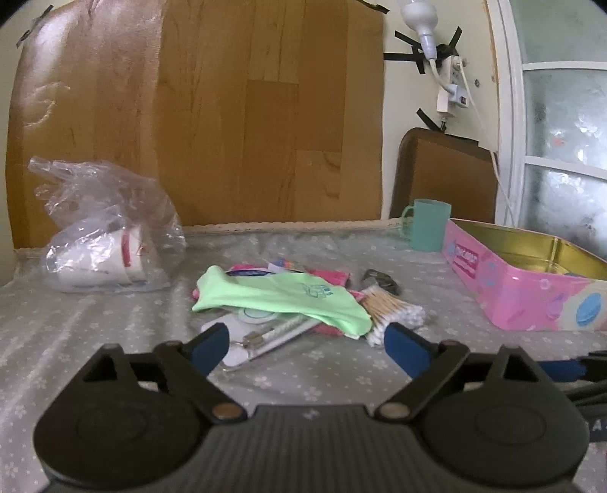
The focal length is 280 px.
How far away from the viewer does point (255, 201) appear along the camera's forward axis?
1.502 ft

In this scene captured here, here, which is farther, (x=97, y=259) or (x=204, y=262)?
(x=204, y=262)

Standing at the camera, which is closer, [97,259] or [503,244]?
[97,259]

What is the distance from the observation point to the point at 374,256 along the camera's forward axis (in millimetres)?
486

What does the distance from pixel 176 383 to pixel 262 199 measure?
418 mm

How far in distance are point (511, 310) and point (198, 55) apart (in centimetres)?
54.3

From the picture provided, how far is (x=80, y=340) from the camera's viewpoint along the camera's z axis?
0.191 metres

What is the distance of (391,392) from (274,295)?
0.132 meters

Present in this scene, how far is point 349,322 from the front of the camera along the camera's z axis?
0.739 ft

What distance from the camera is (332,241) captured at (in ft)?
1.705

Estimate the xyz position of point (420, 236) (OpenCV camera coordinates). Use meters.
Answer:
(0.214, -0.044, 0.525)

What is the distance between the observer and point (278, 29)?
35.0 cm

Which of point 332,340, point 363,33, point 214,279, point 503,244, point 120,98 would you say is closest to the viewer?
point 332,340

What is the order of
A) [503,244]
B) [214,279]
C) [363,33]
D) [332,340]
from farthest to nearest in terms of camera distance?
[503,244], [363,33], [214,279], [332,340]

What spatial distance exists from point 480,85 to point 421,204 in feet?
1.373

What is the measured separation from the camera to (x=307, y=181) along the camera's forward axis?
0.475 meters

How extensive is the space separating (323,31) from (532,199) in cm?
63.2

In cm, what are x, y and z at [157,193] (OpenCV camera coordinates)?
(-23.0, -9.8, 36.9)

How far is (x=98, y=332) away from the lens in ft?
0.688

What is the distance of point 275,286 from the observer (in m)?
0.283

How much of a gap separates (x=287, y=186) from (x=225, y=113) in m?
0.161

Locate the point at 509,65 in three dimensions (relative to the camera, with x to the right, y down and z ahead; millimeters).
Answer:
(547, -535, 488)

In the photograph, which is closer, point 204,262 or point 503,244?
point 204,262
